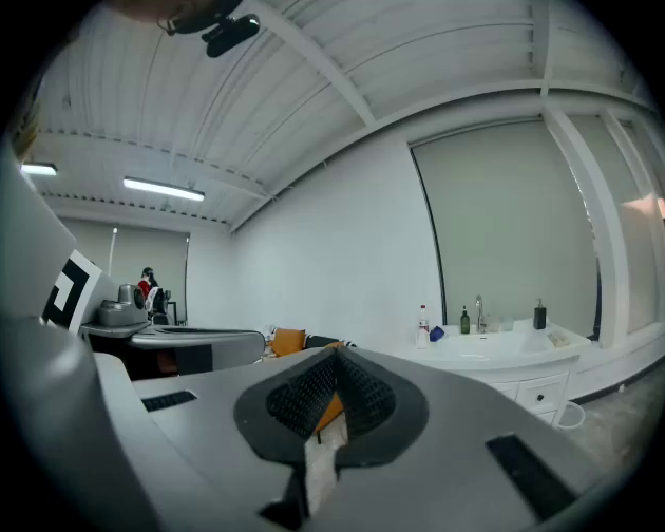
Input: Need to know how much deeper the spot at (278, 204) is than the spot at (297, 374). Answer in m.
Output: 2.58 meters farther.
Input: Need to know how much deeper the spot at (196, 312) is than the spot at (402, 295). Answer in m.
Output: 1.57 meters farther.
Input: Need to know how much deeper the spot at (356, 172) is than the spot at (382, 211). Answer in m.
Output: 0.23 meters farther.
Input: Compute the norm of the vector from the spot at (382, 211) to the spot at (356, 172). Answer in m.
Output: Looks like 0.64 meters.
Input: how about the spot at (190, 228), is it farther than 2 meters from the camera
(yes/no)
Output: Yes.
